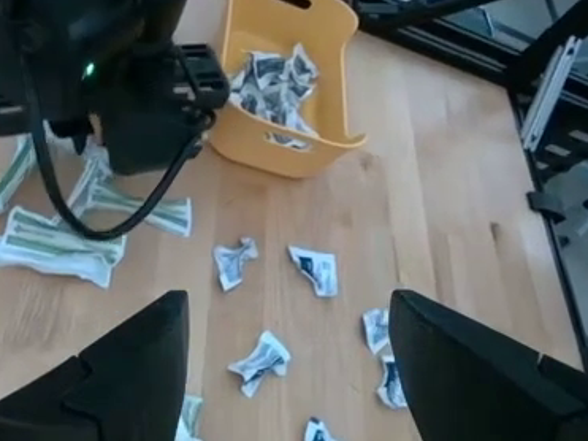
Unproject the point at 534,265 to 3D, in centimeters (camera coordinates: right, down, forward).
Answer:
(27.0, 5.1, 61.0)

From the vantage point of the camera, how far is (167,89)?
0.308 meters

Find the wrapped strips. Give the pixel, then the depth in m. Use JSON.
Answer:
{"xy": [59, 237], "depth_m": 0.359}

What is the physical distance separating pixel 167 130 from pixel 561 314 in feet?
1.608

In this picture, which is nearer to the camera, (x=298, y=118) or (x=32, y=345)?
(x=32, y=345)

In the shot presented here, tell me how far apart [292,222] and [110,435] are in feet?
1.383

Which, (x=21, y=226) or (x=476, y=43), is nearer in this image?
(x=21, y=226)

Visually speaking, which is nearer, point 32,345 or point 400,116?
point 32,345

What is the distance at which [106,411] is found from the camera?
0.059 meters

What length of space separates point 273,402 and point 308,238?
0.500 ft

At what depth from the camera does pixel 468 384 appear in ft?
0.259

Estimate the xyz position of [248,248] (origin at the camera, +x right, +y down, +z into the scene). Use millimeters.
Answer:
(-41, 24, 442)

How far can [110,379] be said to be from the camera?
0.065 meters

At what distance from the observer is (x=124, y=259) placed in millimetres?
389

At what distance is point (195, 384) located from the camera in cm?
37.0

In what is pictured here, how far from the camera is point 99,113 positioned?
296 mm

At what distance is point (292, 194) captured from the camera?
0.496 meters

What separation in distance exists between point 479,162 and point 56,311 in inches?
20.45
